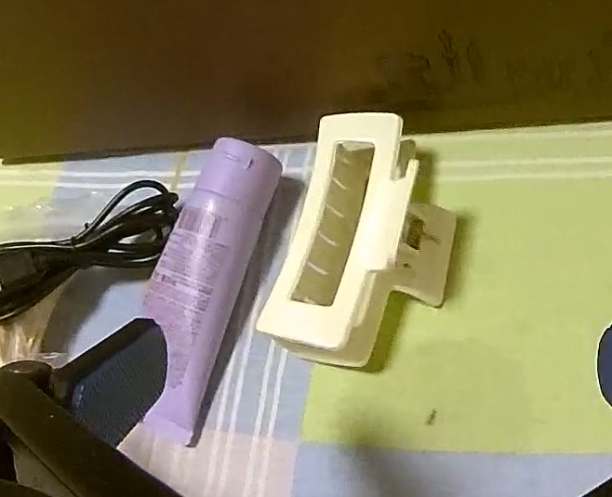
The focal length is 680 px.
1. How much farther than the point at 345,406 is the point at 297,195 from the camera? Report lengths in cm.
~4.2 cm.
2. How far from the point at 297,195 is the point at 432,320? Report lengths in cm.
~7.5 cm.
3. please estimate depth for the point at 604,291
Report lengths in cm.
~21.2 cm.
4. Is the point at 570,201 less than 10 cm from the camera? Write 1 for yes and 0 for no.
0
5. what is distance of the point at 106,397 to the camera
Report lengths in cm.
~10.6 cm.
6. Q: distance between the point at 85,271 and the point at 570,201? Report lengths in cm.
~19.7 cm.
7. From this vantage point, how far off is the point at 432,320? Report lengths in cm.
~23.0 cm.
